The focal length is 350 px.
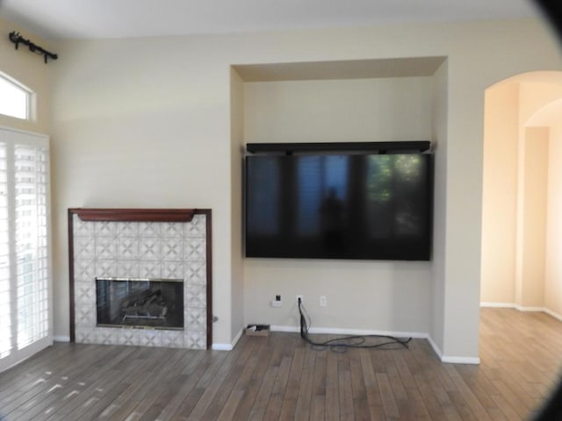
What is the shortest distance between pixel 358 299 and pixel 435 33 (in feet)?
8.77

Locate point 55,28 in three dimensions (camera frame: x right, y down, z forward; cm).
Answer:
(-212, -172, 330)

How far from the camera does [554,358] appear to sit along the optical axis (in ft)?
10.5

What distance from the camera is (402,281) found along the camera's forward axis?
145 inches

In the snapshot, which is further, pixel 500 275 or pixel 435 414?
pixel 500 275

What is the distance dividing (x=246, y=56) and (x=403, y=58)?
57.4 inches

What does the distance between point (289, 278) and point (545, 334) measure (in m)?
2.85

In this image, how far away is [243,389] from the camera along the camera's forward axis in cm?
270

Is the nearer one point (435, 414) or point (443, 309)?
point (435, 414)

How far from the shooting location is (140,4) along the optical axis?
9.41 ft

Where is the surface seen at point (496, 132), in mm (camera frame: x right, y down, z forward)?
(2833, -1021, 4598)

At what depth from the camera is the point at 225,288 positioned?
3.41 metres

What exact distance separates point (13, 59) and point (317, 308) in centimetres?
378

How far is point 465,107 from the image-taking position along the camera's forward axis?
310cm

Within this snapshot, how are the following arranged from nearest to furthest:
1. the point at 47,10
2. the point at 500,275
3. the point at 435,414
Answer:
the point at 435,414, the point at 47,10, the point at 500,275

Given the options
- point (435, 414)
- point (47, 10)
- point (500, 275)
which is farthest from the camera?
point (500, 275)

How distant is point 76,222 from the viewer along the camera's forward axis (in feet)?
11.7

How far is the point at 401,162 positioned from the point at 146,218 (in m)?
2.56

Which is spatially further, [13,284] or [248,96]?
[248,96]

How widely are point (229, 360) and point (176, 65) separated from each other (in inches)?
113

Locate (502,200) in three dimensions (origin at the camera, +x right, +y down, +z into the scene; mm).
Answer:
(2941, -134, 4641)

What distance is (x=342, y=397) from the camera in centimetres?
258

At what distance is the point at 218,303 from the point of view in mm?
3420
